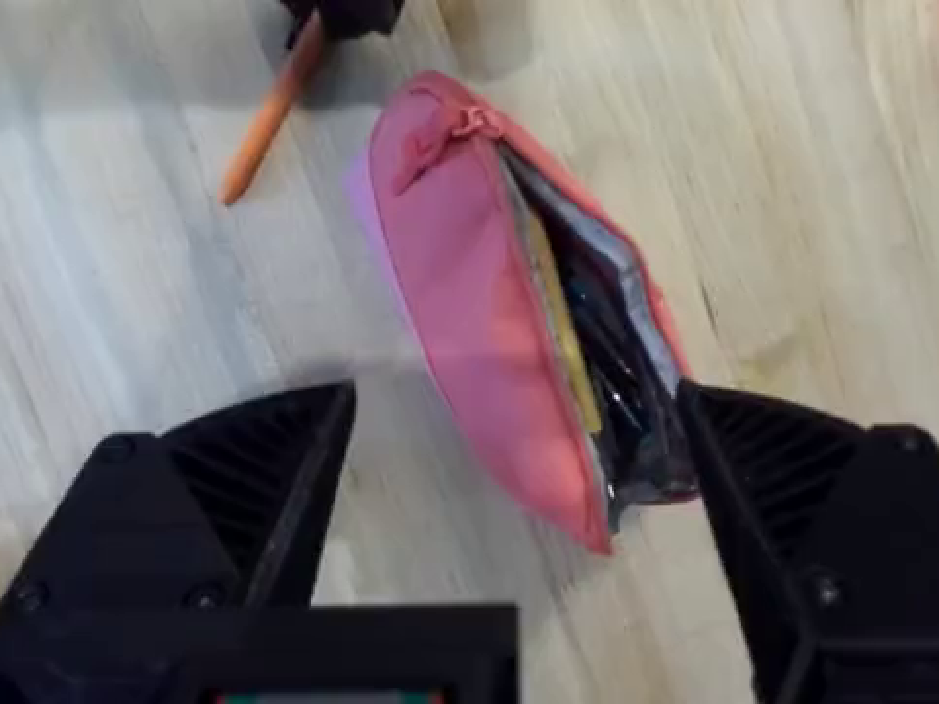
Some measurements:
[request] how long the bag @ 531,300 is? Round it.
[reply] I make the bag @ 531,300 about 22 cm.
